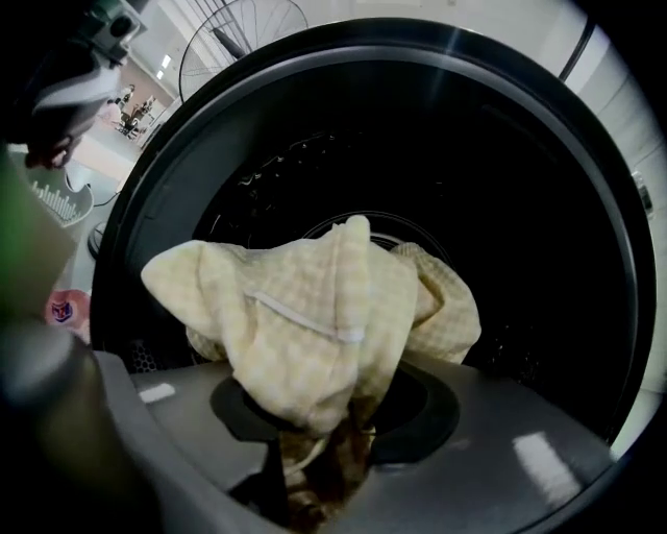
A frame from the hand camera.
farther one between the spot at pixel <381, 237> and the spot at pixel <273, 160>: the spot at pixel <381, 237>
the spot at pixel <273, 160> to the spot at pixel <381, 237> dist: 36.6 cm
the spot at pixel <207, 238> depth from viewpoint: 23.2 cm
